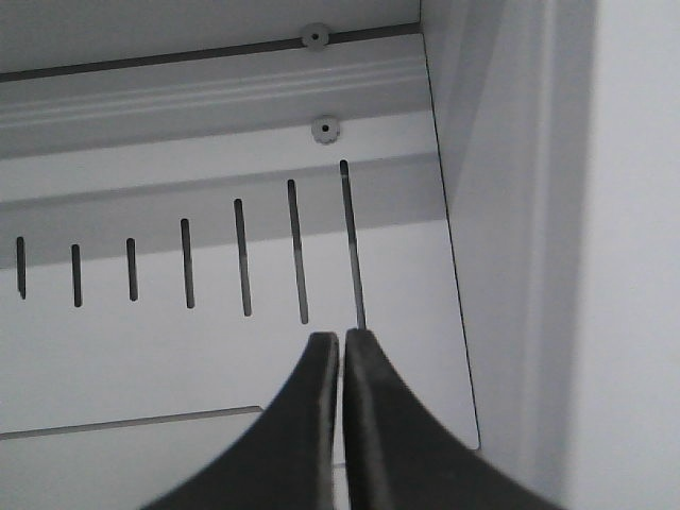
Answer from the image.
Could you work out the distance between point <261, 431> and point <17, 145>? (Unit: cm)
101.4 cm.

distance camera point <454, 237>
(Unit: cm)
87.5 cm.

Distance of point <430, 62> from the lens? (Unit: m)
0.876 m.

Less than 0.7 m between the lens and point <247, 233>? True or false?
False.

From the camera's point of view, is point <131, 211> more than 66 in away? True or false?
False.

